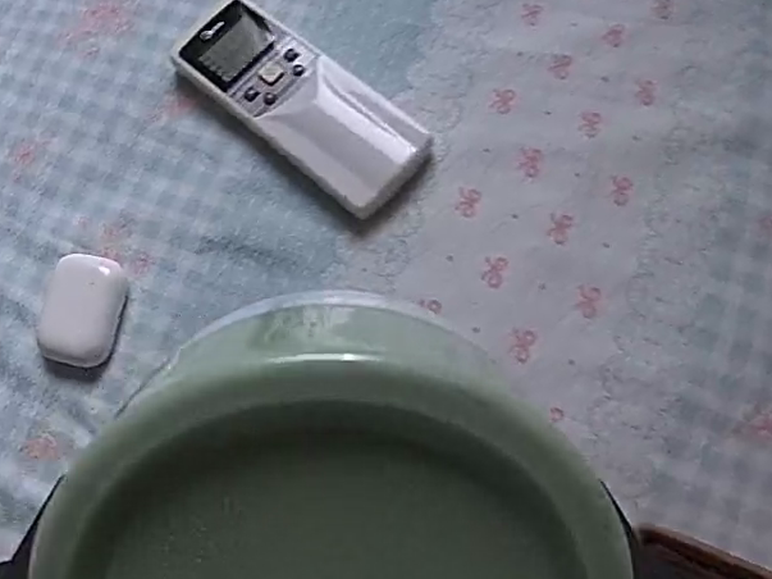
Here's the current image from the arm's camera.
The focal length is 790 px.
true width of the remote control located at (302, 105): 60 mm
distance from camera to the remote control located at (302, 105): 406 mm
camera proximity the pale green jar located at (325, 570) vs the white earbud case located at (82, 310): the pale green jar
